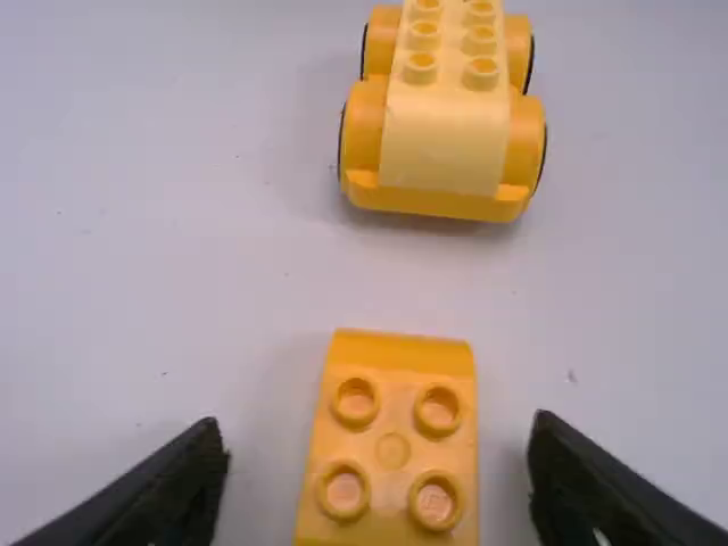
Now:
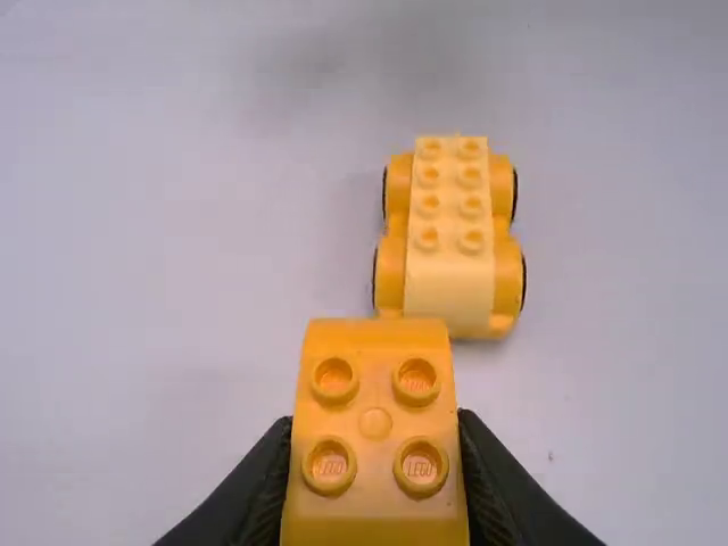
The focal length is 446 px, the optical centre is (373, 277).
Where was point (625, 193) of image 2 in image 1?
[658, 93]
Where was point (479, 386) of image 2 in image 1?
[475, 289]
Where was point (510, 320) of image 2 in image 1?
[523, 192]
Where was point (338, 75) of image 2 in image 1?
out of view
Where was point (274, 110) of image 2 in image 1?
out of view
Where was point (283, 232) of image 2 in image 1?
[229, 102]
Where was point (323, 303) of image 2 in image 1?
[271, 180]
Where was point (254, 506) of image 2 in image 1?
on the gripper
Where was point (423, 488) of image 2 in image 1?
moved
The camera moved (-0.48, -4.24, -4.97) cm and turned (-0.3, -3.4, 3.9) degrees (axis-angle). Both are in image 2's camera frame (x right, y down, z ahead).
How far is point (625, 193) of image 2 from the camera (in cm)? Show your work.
Same point in image 1: (658, 93)
Lens distortion: small
With the camera's turn undone = (658, 93) rotated by (0.3, 3.4, -3.9) degrees = (683, 62)
Parallax in y = 62 - 193 = -131 px
Pixels from centre = 62 - 277 = -215 px
Depth = (focal length * move down - pixels from centre * move ahead) / parallax = (446 * (-4.24) - (-215) * (-4.97)) / (-131) = (-1891.04 - 1068.55) / (-131) = -2959.59 / (-131) = 22.6 cm
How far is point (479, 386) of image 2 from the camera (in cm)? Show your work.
Same point in image 1: (475, 289)
Lens distortion: small
With the camera's turn undone = (475, 289) rotated by (0.3, 3.4, -3.9) degrees = (504, 279)
Parallax in y = 279 - 386 = -107 px
Pixels from centre = 279 - 277 = 2 px
Depth = (focal length * move down - pixels from centre * move ahead) / parallax = (446 * (-4.24) - 2 * (-4.97)) / (-107) = (-1891.04 - (-9.94)) / (-107) = -1881.1 / (-107) = 17.6 cm
